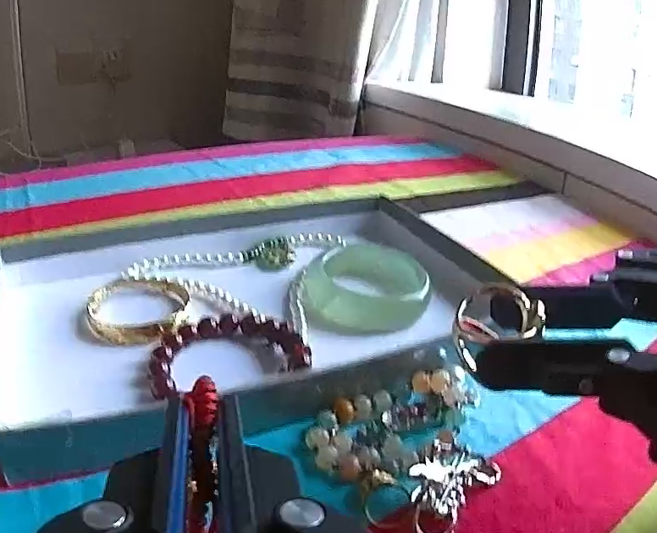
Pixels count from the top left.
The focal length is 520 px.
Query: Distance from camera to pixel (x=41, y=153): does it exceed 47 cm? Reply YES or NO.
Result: YES
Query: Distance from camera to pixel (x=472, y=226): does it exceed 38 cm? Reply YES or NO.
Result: YES
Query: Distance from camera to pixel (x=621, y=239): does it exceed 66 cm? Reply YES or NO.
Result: NO
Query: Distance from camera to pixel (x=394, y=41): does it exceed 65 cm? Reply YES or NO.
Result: YES
